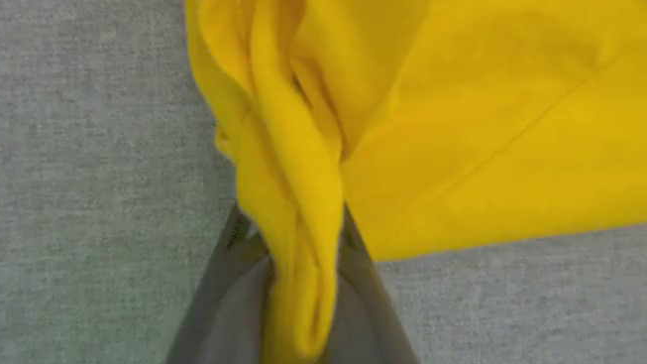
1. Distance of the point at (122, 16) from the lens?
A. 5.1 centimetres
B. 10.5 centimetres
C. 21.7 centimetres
B
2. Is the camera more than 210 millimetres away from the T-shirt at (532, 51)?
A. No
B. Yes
A
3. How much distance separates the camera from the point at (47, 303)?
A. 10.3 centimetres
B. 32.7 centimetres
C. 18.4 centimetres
A
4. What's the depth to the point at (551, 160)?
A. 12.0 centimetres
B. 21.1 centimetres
A
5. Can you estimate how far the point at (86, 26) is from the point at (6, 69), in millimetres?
21 millimetres
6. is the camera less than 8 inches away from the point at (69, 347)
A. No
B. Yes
B
